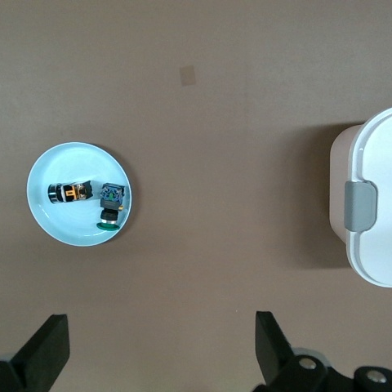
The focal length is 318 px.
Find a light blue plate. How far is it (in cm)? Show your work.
Location: (54, 224)
Edge pixels: (27, 194), (132, 194)
Size in pixels = 132 - 27 = 105 px
True size ≈ 18.5 cm
Depth = focal length × true size / size in pixels = 318 × 18.5 / 105 = 56.0 cm
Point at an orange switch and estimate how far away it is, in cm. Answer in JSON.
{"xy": [69, 192], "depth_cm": 52.8}
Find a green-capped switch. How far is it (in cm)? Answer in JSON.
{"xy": [110, 209], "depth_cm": 54.1}
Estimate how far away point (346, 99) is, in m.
0.510
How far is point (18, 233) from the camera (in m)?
0.587
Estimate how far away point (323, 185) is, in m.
0.542
